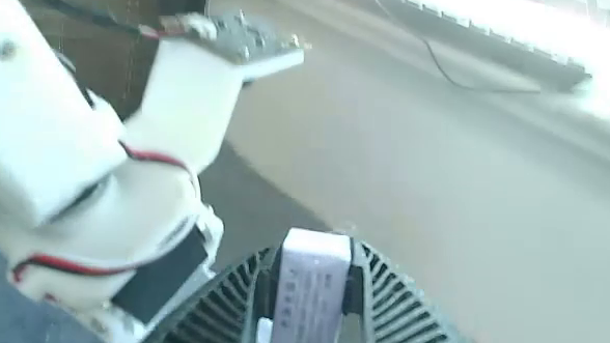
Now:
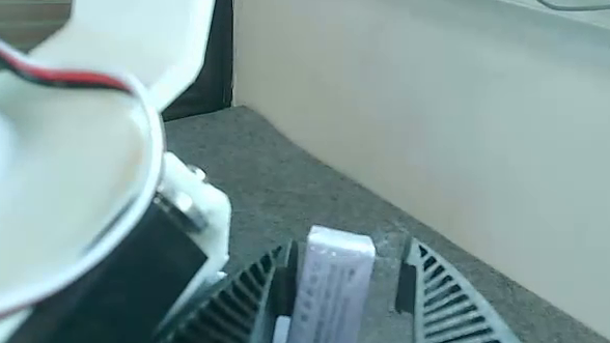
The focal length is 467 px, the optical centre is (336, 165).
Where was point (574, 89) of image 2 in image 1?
[471, 147]
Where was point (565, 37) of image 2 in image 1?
[467, 106]
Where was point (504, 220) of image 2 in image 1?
[412, 245]
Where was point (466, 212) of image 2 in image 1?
[383, 236]
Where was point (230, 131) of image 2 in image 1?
hidden
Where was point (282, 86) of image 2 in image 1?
[238, 108]
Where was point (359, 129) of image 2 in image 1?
[302, 155]
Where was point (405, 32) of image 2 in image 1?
[348, 80]
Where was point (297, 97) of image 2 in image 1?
[250, 120]
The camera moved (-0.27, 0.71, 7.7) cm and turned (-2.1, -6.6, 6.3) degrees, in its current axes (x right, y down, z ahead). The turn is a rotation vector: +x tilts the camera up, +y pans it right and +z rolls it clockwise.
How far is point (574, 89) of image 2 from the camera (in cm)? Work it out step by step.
Match in image 1: (471, 147)
Lens distortion: small
Corrected for the turn = (471, 147) rotated by (2.1, 6.6, -6.3) degrees = (528, 110)
Parallax in x = 528 - 574 = -46 px
Pixels from centre = 528 - 336 = 192 px
Depth = (focal length * move right - pixels from centre * move ahead) / parallax = (467 * (-0.27) - 192 * 7.7) / (-46) = (-126.09 - 1478.4) / (-46) = -1604.49 / (-46) = 34.9 cm
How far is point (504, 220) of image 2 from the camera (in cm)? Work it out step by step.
Match in image 1: (412, 245)
Lens distortion: small
Corrected for the turn = (412, 245) rotated by (2.1, 6.6, -6.3) degrees = (476, 217)
Parallax in x = 476 - 504 = -28 px
Pixels from centre = 476 - 336 = 140 px
Depth = (focal length * move right - pixels from centre * move ahead) / parallax = (467 * (-0.27) - 140 * 7.7) / (-28) = (-126.09 - 1078) / (-28) = -1204.09 / (-28) = 43.0 cm
